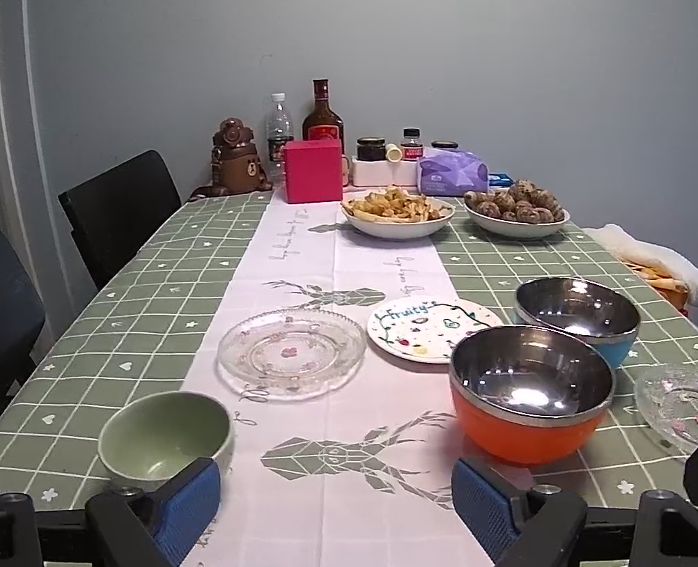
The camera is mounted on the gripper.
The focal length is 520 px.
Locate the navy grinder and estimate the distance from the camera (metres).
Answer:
There isn't a navy grinder in this view.
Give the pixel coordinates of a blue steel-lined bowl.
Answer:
(577, 315)
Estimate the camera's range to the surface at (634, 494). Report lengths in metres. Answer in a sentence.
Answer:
From the viewpoint of this photo, the surface at (634, 494) is 0.322 m away.
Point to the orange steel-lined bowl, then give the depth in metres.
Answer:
(531, 395), 0.393 m
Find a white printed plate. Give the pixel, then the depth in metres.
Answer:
(427, 329), 0.553 m
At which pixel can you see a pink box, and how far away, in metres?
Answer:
(313, 169), 1.039 m
